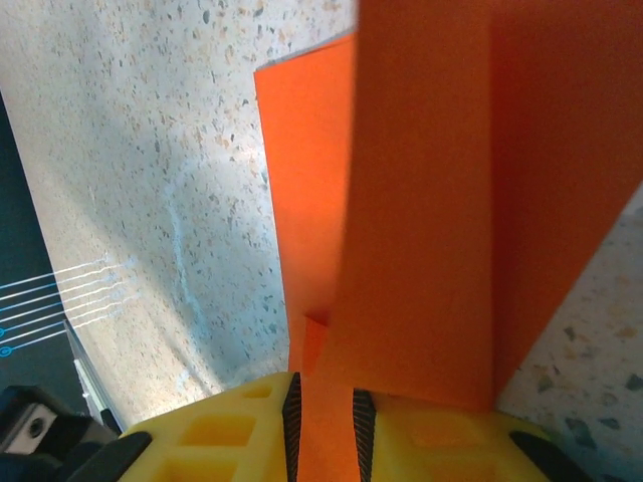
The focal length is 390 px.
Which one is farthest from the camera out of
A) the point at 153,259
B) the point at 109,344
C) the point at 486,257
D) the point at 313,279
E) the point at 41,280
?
the point at 41,280

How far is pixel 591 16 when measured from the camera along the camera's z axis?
4.5cm

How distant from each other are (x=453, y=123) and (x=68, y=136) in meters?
0.283

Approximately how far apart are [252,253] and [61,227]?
368mm

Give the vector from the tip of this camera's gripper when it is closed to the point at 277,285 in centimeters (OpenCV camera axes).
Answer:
(-1.4, -2.3, 2.0)

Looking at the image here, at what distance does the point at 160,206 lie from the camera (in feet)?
0.550

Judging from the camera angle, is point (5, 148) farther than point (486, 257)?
Yes

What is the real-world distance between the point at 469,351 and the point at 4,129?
66.7cm

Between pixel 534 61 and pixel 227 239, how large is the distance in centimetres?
10.0

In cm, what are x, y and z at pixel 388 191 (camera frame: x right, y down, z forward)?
(1.1, -0.9, 6.9)

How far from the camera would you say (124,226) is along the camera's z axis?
0.218m

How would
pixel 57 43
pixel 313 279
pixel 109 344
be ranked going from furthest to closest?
pixel 109 344
pixel 57 43
pixel 313 279

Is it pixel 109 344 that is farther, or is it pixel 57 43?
pixel 109 344

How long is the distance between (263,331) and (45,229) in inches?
19.94

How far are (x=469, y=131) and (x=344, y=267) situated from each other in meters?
0.039

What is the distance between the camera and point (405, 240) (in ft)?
0.230

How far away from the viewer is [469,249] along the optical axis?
6.3 cm

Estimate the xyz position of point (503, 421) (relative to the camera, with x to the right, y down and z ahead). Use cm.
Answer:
(3.0, 2.9, 6.5)

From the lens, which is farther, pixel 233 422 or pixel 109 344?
pixel 109 344

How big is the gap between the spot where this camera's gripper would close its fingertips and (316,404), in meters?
0.016

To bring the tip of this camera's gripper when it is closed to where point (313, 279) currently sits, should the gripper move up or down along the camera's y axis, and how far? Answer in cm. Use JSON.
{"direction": "up", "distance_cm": 2.6}

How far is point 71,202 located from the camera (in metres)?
0.316

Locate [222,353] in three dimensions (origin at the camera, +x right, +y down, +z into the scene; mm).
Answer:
(-41, 44, 160)

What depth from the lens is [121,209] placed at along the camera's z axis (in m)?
0.214

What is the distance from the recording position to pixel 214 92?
0.362 feet

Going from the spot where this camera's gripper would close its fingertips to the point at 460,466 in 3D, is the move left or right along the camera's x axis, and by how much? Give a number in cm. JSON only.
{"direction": "right", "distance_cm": 1.8}

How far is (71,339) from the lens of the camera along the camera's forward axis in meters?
0.642
